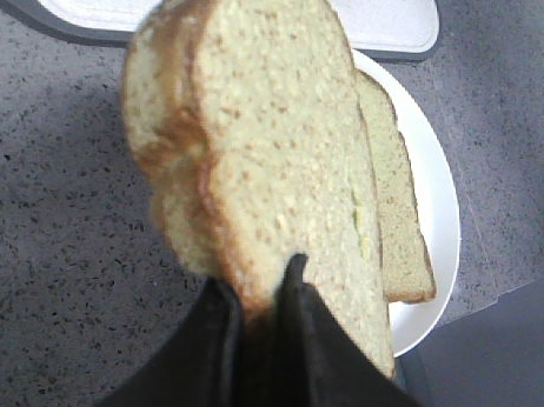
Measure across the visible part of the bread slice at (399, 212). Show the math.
Physical size ≈ 12.9 cm
Edge pixels: (384, 90), (411, 301)
Size in the image = √((411 - 384)² + (301 - 90)²) = 213 px
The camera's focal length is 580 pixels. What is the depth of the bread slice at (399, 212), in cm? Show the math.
Distance from the camera = focal length · physical size / size in the image = 580 · 12.9 / 213 = 35.1 cm
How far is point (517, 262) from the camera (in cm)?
42.9
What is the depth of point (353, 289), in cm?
15.3
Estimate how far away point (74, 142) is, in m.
0.259
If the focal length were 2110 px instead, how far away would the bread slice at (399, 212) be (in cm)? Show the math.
Distance from the camera = focal length · physical size / size in the image = 2110 · 12.9 / 213 = 127.8 cm
